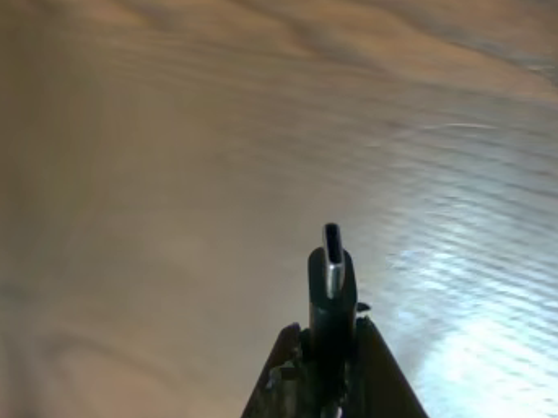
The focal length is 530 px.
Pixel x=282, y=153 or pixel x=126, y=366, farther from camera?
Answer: pixel x=126, y=366
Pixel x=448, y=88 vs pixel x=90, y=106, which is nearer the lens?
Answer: pixel x=448, y=88
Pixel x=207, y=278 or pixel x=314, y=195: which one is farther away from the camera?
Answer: pixel x=207, y=278
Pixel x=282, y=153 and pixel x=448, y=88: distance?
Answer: 7.1 cm
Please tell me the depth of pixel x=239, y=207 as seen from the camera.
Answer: 22.8 cm
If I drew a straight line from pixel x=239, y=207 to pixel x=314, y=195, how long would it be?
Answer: 4.0 cm
